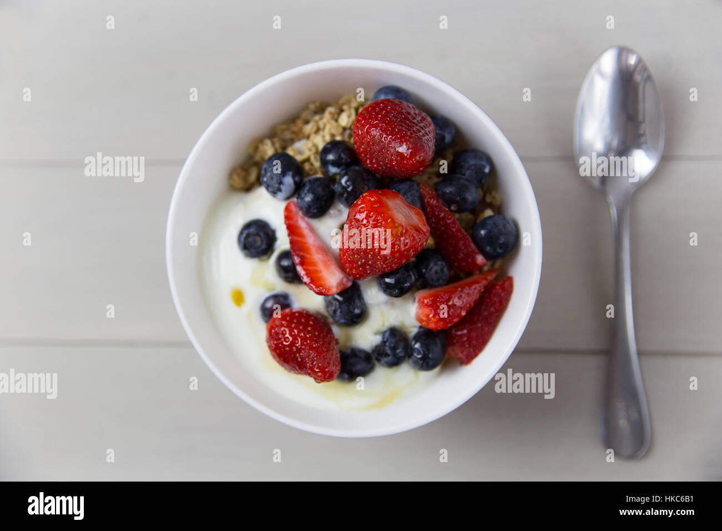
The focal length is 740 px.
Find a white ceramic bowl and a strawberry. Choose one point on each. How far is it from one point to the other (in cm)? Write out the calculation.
White ceramic bowl: at (215, 184), depth ≈ 30.0 cm
Strawberry: at (312, 255), depth ≈ 28.0 cm
Difference across the image ≈ 5.0 cm
Depth difference = 30.0 - 28.0 = 2.0 cm
Distance = sqrt(difference across the image^2 + depth difference^2) = sqrt(5.0^2 + 2.0^2) = 5.4 cm
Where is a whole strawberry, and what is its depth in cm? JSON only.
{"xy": [380, 234], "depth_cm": 25.6}
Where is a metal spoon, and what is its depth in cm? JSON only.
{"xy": [640, 147], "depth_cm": 33.2}
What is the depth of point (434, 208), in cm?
27.8
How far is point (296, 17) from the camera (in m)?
0.347
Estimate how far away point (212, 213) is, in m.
0.306
